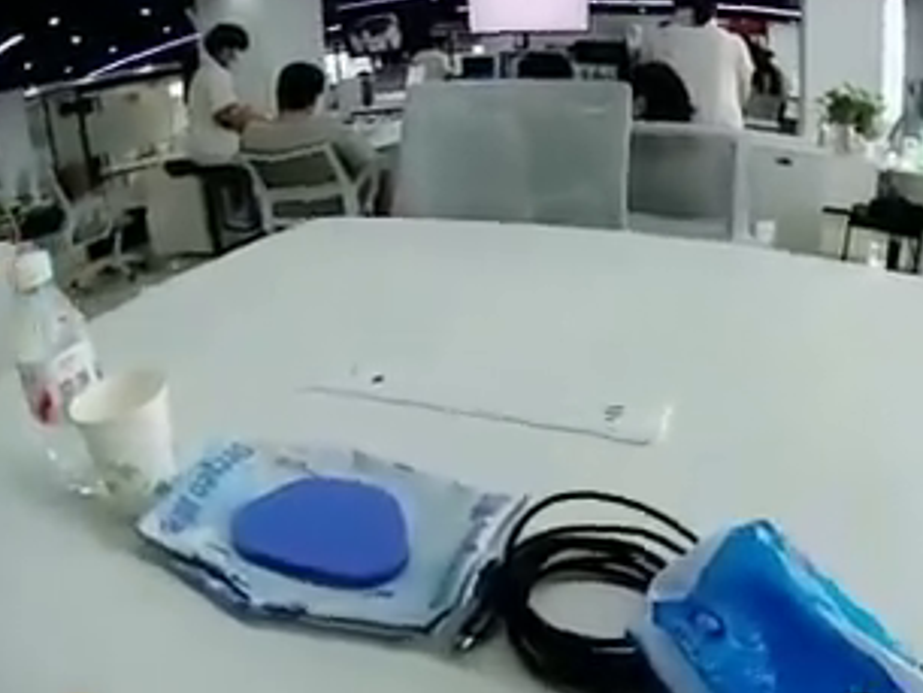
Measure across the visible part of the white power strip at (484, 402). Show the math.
True size ≈ 30.3 cm
Opposite edges: (316, 382), (668, 424)
Size in the image = √((668 - 316)² + (424 - 382)²) = 354 px
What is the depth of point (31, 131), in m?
4.641
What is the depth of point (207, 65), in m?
3.251
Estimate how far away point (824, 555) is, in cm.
33.6
